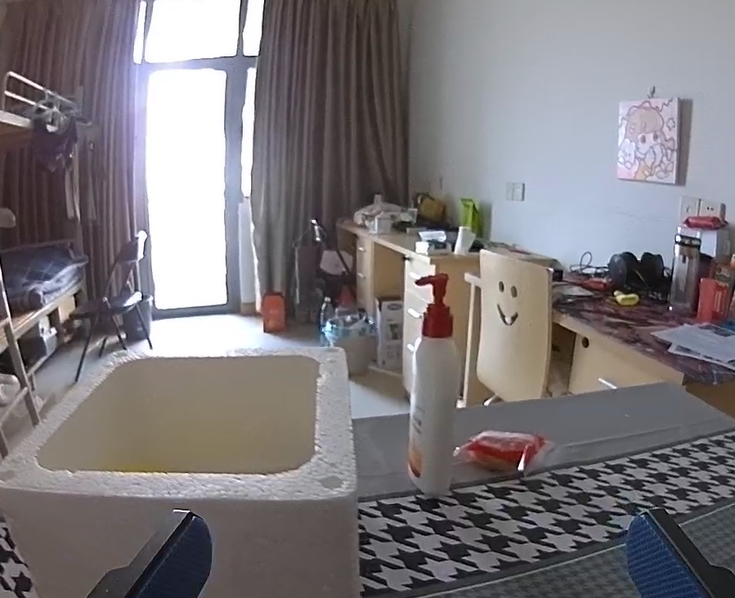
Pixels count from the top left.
Operator: Check which of the spot at (685, 166) and the spot at (31, 243) is farther from the camera. Answer in a sentence.
Robot: Of the spot at (685, 166) and the spot at (31, 243), the camera is farther from the spot at (31, 243).
Operator: Guess how far the spot at (206, 304) is from the lens. A rough figure will do. Answer in a sentence.
Robot: The spot at (206, 304) has a depth from the camera of 3.8 metres.
Operator: So how far away from us is the spot at (494, 316) in this picture? A rough figure will do. Answer in a sentence.
Robot: The spot at (494, 316) lies at roughly 1.4 metres from the camera.
Operator: What's the length of the vector from the spot at (584, 339) to the spot at (674, 559)? A rough figure will do. Answer in a sentence.
Robot: The vector from the spot at (584, 339) to the spot at (674, 559) has a length of 1.1 metres.
Operator: Range to the spot at (293, 193)? A rough figure will do. Answer in a sentence.
Robot: In camera coordinates, the spot at (293, 193) has a depth of 3.7 metres.
Operator: How much farther than the spot at (674, 559) is the spot at (584, 339) from the camera? A rough figure will do. Answer in a sentence.
Robot: From the camera, the spot at (584, 339) is more distant than the spot at (674, 559) by 1.0 metres.
Operator: Tell me how far it is between the spot at (494, 316) and the spot at (206, 304). A rough figure will do. Answer in a sentence.
Robot: A straight line from the spot at (494, 316) to the spot at (206, 304) would be 2.9 metres long.
